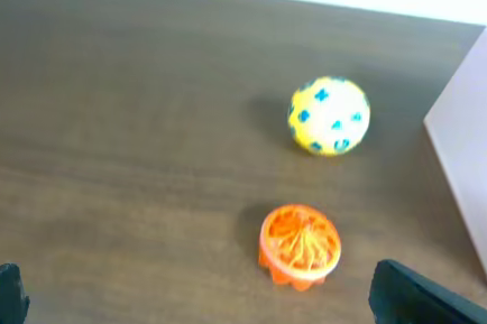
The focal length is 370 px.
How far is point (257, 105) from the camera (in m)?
0.375
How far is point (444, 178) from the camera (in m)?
0.320
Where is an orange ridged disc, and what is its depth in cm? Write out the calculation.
Pixel: (299, 253)
Edge pixels: (260, 234), (338, 259)
Span in pixels = sqrt((338 - 260)^2 + (259 - 234)^2) = 82 px
Actual span ≈ 5.1 cm
Depth = focal length * actual span / span in pixels = 370 * 5.1 / 82 = 23.0 cm
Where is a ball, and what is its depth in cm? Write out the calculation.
Pixel: (329, 111)
Edge pixels: (287, 116), (369, 116)
Span in pixels = 369 - 287 = 82 px
Actual span ≈ 6.4 cm
Depth = focal length * actual span / span in pixels = 370 * 6.4 / 82 = 28.9 cm
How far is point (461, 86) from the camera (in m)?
0.330
